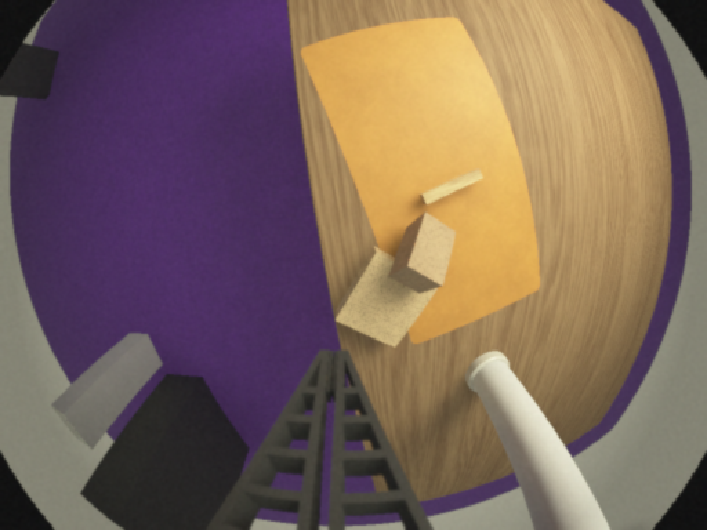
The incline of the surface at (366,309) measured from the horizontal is 0 deg.
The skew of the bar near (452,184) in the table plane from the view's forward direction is 65 deg.
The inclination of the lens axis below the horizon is 73 deg.
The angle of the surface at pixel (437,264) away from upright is 53 deg.
